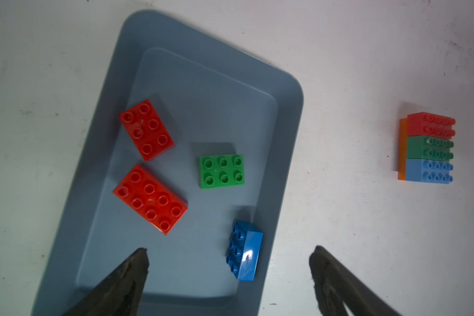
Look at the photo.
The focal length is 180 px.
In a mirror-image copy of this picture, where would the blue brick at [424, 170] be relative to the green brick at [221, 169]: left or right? left
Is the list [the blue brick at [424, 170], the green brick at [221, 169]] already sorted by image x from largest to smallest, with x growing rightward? yes
